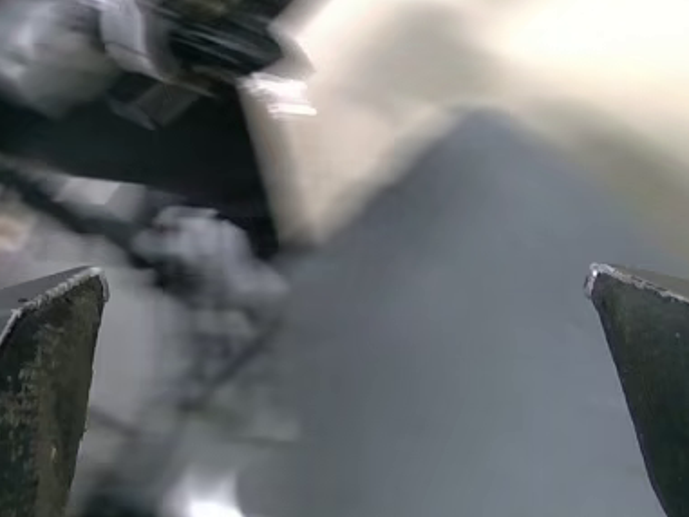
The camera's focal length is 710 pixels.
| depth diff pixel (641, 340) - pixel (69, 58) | -28.1 centimetres |
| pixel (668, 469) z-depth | 8.6 centimetres |
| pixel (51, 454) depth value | 7.4 centimetres |
